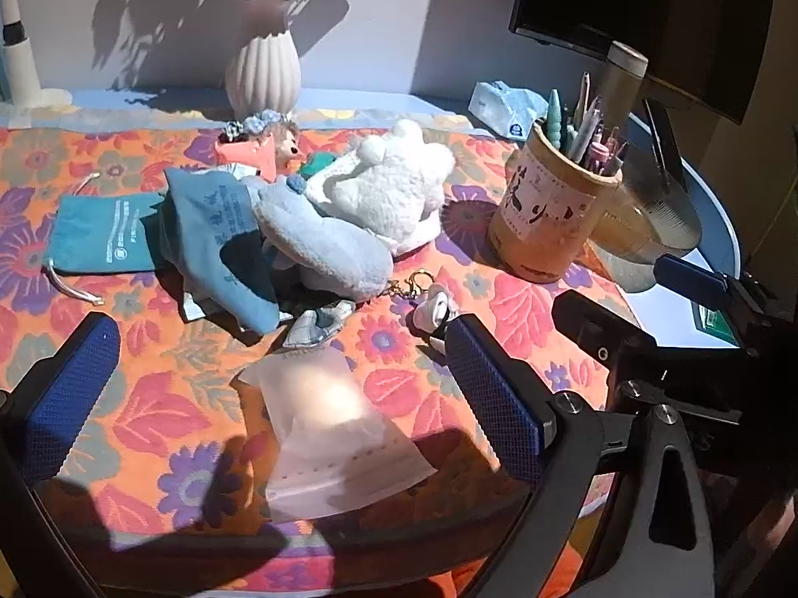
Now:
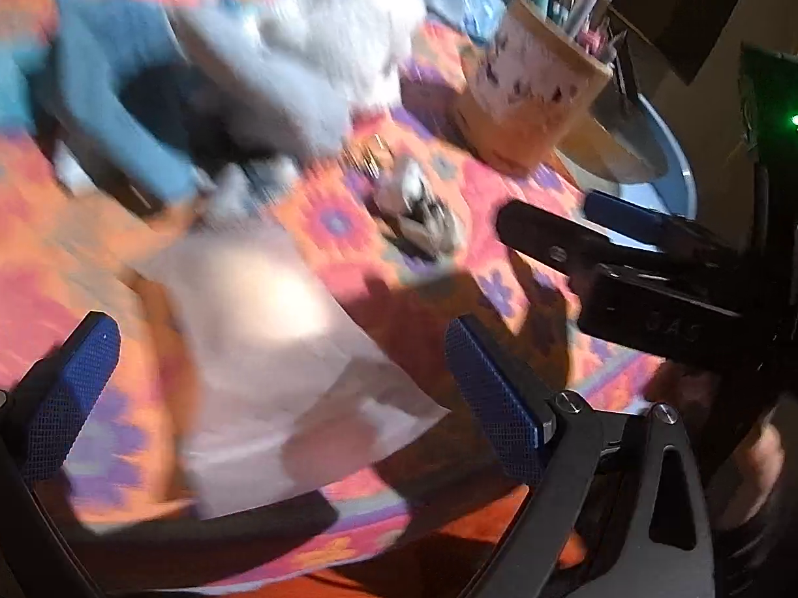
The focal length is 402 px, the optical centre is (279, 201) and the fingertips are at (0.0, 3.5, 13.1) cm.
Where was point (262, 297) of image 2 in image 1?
[321, 394]
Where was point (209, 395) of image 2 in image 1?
[282, 455]
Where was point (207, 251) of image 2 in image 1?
[286, 365]
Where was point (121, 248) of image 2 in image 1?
[226, 362]
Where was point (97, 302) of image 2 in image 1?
[209, 397]
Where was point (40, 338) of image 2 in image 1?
[169, 418]
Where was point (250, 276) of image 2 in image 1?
[314, 381]
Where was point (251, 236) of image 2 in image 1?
[315, 354]
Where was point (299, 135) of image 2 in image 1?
[348, 288]
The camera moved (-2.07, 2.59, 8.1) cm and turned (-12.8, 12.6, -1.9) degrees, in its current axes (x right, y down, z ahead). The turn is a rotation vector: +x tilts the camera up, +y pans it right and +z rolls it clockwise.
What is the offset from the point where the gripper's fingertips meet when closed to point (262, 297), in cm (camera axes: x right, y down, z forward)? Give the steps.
In image 1: (321, 394)
Lens distortion: too large to triangulate
Estimated depth: about 13.5 cm
Right of the camera = (x - centre x) * depth / focal length = (262 - 279) * 13.5 / 402 = -0.6 cm
Down from the camera = (y - centre y) * depth / focal length = (297 - 201) * 13.5 / 402 = 3.2 cm
From the fingertips = (right, down, depth) - fingertips = (-0.6, 3.2, 13.5) - (0.0, 3.5, 13.1) = (-0.6, -0.3, 0.4) cm
Between the fingers? yes
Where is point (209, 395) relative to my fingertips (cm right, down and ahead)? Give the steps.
In image 1: (282, 455)
Lens distortion: too large to triangulate
Estimated depth: about 11.7 cm
Right of the camera: about -2.2 cm
Down from the camera: about 6.3 cm
From the fingertips = (right, down, depth) - fingertips = (-2.2, 6.3, 11.7) - (0.0, 3.5, 13.1) = (-2.2, 2.8, -1.4) cm
Between the fingers? no
